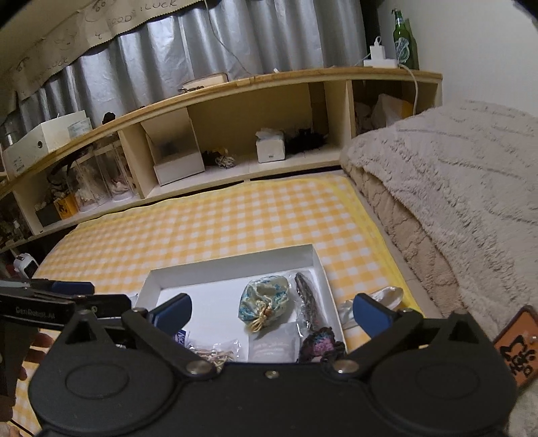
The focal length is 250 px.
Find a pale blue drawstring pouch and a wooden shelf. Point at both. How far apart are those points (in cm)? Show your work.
Pale blue drawstring pouch: pixel (266, 301), depth ≈ 34.7 cm
Wooden shelf: pixel (235, 134), depth ≈ 89.2 cm
Offset across the image ≈ 49.0 cm
Depth offset = 89.2 - 34.7 = 54.5 cm
Distance = √(offset across the image² + depth offset²) = √(49.0² + 54.5²) = 73.3 cm
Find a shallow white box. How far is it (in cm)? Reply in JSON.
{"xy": [235, 262], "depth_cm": 44.0}
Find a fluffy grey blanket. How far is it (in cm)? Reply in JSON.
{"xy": [454, 188], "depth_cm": 30.9}
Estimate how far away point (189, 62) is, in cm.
77.4
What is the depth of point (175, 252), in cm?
54.3
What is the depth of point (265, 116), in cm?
86.9
